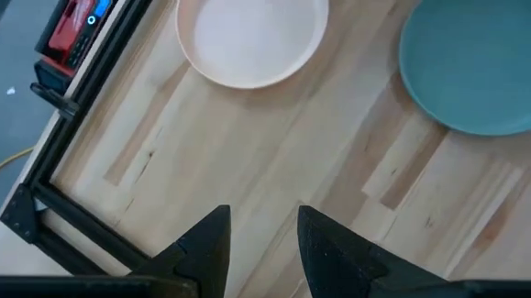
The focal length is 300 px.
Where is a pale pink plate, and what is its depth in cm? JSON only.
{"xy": [251, 38], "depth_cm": 37.7}
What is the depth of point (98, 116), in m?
0.41
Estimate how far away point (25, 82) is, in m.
1.41
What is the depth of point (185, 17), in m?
0.38
